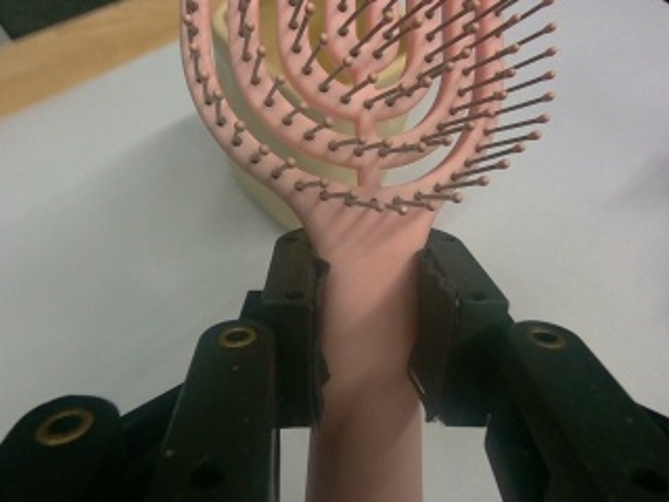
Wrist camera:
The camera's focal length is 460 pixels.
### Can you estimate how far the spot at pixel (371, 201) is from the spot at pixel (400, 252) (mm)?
12 millimetres

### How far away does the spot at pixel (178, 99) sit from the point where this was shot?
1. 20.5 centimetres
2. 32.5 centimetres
2

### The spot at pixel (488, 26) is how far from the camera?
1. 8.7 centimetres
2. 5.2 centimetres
1

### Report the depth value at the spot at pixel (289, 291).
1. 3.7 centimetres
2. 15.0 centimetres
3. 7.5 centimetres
3

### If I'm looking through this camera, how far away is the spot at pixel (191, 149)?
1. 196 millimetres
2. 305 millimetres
2

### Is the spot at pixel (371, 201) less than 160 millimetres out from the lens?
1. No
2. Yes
2

